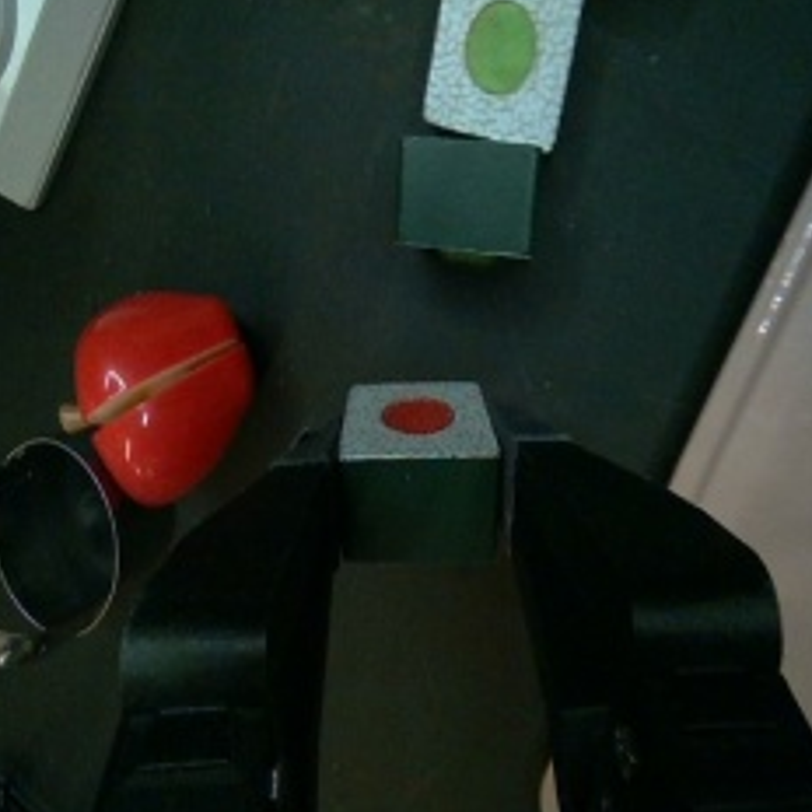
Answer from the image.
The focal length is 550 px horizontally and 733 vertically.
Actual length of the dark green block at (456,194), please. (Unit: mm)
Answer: ~35 mm.
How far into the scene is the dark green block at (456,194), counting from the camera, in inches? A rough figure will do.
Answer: ~6 in.
